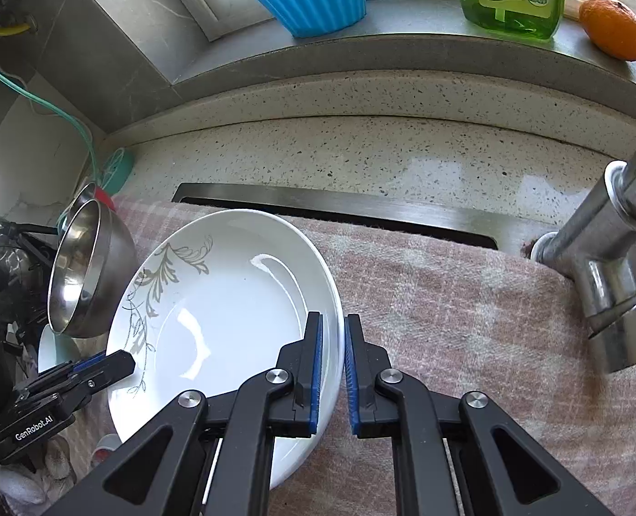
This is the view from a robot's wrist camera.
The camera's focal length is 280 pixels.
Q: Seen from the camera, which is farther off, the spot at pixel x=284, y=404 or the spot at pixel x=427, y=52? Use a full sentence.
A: For the spot at pixel x=284, y=404 versus the spot at pixel x=427, y=52, the deeper object is the spot at pixel x=427, y=52.
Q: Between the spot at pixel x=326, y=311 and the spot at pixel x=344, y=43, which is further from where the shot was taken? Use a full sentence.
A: Of the spot at pixel x=344, y=43 and the spot at pixel x=326, y=311, the more distant from the viewpoint is the spot at pixel x=344, y=43.
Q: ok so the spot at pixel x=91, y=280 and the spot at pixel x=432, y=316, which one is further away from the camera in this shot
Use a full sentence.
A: Of the spot at pixel x=91, y=280 and the spot at pixel x=432, y=316, the more distant from the viewpoint is the spot at pixel x=91, y=280.
